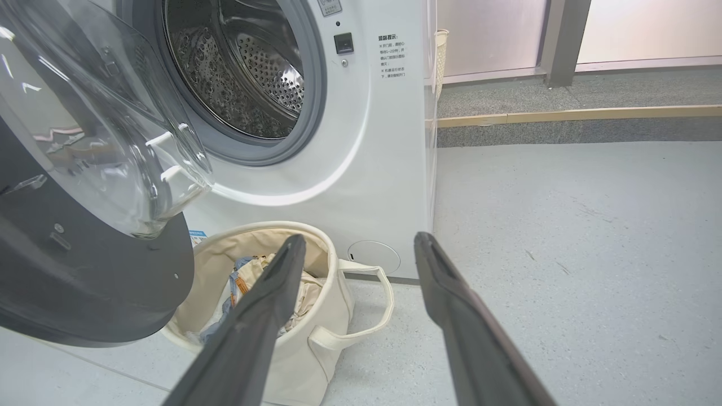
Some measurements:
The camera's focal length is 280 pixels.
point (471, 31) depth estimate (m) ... 1.121
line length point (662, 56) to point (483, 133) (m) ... 0.764
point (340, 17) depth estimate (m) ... 0.332
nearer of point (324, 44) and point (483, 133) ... point (324, 44)
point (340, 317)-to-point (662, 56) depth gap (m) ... 0.520
